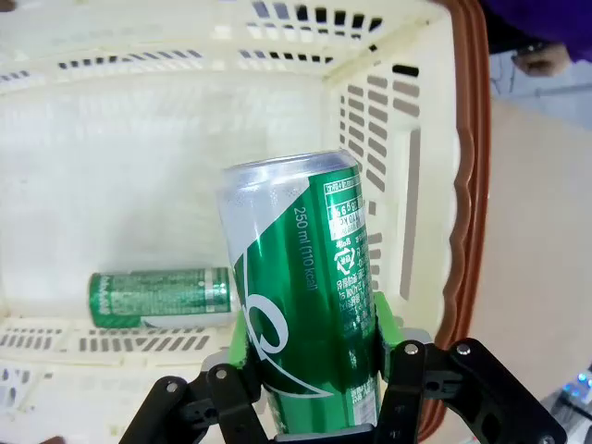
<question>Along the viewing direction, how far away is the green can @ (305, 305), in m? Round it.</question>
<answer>Somewhere near 0.10 meters.</answer>
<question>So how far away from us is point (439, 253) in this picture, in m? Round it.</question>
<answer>Looks like 0.16 meters.</answer>
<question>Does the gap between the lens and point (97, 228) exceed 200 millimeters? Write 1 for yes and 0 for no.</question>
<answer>1</answer>
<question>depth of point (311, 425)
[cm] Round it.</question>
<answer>Its depth is about 11 centimeters.</answer>
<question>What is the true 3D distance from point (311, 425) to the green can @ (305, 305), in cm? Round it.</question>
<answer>5 centimeters or so.</answer>
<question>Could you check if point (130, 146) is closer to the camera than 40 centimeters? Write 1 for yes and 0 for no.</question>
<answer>1</answer>
